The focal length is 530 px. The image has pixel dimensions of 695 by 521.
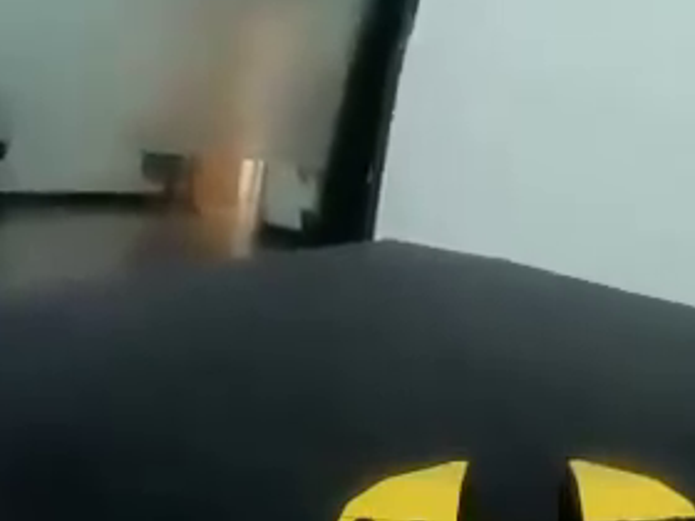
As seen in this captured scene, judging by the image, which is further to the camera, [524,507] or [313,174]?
[313,174]

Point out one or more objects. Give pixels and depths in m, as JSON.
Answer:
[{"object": "bare black tabletop", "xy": [170, 383], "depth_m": 0.206}]

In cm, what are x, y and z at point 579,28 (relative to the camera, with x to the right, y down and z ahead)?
(26.6, -28.6, 54.8)

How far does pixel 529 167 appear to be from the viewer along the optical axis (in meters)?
0.601

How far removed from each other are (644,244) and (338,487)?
523 millimetres

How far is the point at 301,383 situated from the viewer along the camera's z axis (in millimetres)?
231

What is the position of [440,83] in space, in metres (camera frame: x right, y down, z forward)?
(0.113, -0.231, 0.653)

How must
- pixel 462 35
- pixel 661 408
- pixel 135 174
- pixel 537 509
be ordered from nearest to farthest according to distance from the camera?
1. pixel 537 509
2. pixel 661 408
3. pixel 135 174
4. pixel 462 35

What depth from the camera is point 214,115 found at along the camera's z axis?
0.500 metres

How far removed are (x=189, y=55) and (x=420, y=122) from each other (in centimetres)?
33.6

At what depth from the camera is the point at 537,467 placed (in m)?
0.166

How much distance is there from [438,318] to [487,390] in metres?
0.120

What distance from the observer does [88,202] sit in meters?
0.410

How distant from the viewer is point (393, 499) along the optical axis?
0.096 meters

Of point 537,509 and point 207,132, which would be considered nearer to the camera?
point 537,509

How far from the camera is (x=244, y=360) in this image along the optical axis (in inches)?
9.62

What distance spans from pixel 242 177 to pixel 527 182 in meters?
0.337

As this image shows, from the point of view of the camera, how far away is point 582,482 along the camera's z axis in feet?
0.306
